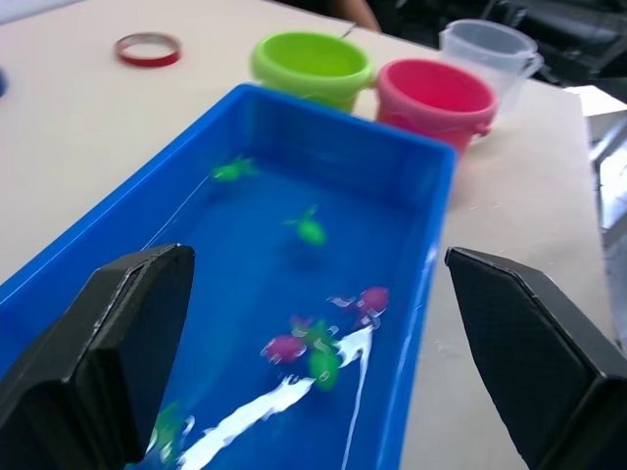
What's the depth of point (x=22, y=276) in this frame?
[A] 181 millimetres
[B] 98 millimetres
A
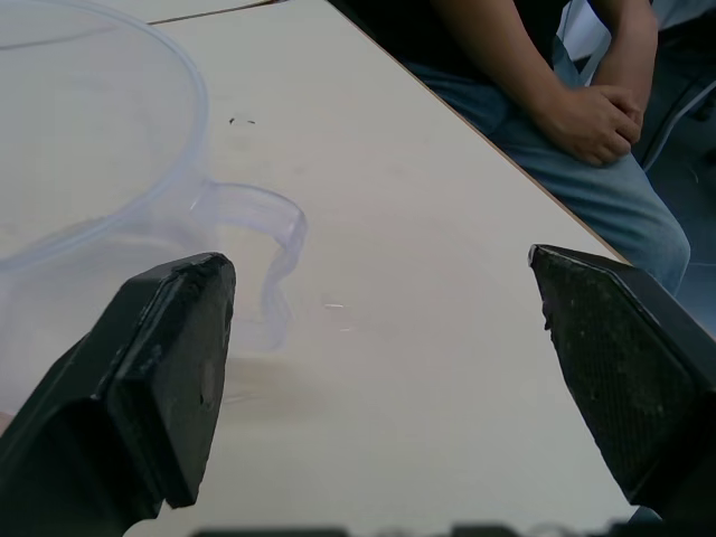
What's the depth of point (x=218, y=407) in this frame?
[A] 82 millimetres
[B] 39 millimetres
A
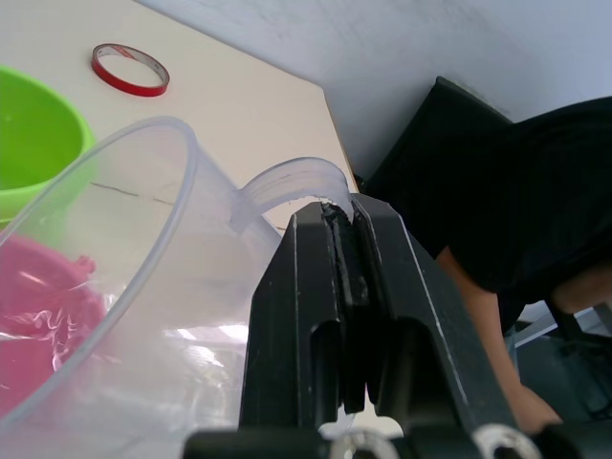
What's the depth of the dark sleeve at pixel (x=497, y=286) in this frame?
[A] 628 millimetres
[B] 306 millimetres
A
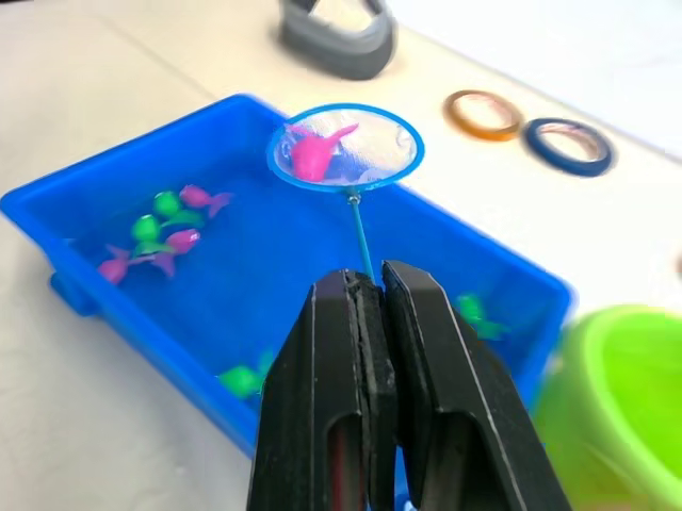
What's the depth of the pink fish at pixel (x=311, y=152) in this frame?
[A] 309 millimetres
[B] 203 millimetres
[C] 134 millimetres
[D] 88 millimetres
B
